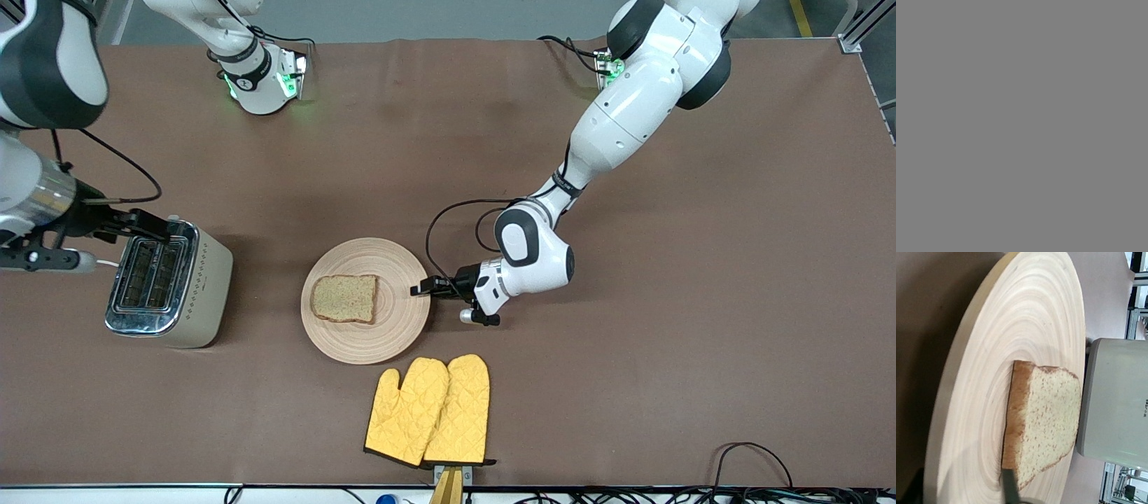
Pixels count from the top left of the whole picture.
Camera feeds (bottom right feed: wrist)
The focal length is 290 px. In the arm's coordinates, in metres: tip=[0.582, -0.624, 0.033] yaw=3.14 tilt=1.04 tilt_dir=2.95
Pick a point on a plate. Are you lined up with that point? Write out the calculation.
Plate: pixel (1041, 317)
Where the gripper would land, going straight down: (953, 491)
Gap right in the image ≈ 0.142 m
Gap up in the image ≈ 0.096 m
Image right, in the arm's axes = (cos(yaw), sin(yaw)) = (cos(3.14), sin(3.14)) = (-1.000, 0.002)
Image up, in the arm's axes = (-sin(yaw), cos(yaw)) = (-0.002, -1.000)
Move = gap right × image right + gap up × image up = 0.142 × (-1.000, 0.002) + 0.096 × (-0.002, -1.000) = (-0.142, -0.096) m
Goal = tip + move = (0.582, -0.624) + (-0.142, -0.096) = (0.440, -0.720) m
Distance to move = √((-0.142)² + (-0.096)²) = 0.171 m
Lined up (within 0.02 m)? 0.171 ≥ 0.02, so no
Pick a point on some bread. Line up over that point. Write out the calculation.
Bread: pixel (1044, 421)
Where the gripper would land, going straight down: (953, 491)
Gap right in the image ≈ 0.142 m
Gap up in the image ≈ -0.004 m
Image right, in the arm's axes = (cos(yaw), sin(yaw)) = (cos(3.14), sin(3.14)) = (-1.000, 0.002)
Image up, in the arm's axes = (-sin(yaw), cos(yaw)) = (-0.002, -1.000)
Move = gap right × image right + gap up × image up = 0.142 × (-1.000, 0.002) + (-0.004) × (-0.002, -1.000) = (-0.142, 0.004) m
Goal = tip + move = (0.582, -0.624) + (-0.142, 0.004) = (0.440, -0.620) m
Distance to move = √((-0.142)² + 0.004²) = 0.142 m
Already lined up (within 0.02 m)? 0.142 ≥ 0.02, so no
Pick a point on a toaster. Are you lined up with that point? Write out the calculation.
Toaster: pixel (1136, 406)
Where the gripper would land, going straight down: (953, 491)
Gap right in the image ≈ 0.440 m
Gap up in the image ≈ -0.064 m, after correcting for the viewing angle (in raw pixels, the point is above the landing spot)
Image right, in the arm's axes = (cos(yaw), sin(yaw)) = (cos(3.14), sin(3.14)) = (-1.000, 0.002)
Image up, in the arm's axes = (-sin(yaw), cos(yaw)) = (-0.002, -1.000)
Move = gap right × image right + gap up × image up = 0.440 × (-1.000, 0.002) + (-0.064) × (-0.002, -1.000) = (-0.440, 0.065) m
Goal = tip + move = (0.582, -0.624) + (-0.440, 0.065) = (0.142, -0.559) m
Distance to move = √((-0.440)² + 0.065²) = 0.445 m
Lined up (within 0.02 m)? 0.445 ≥ 0.02, so no
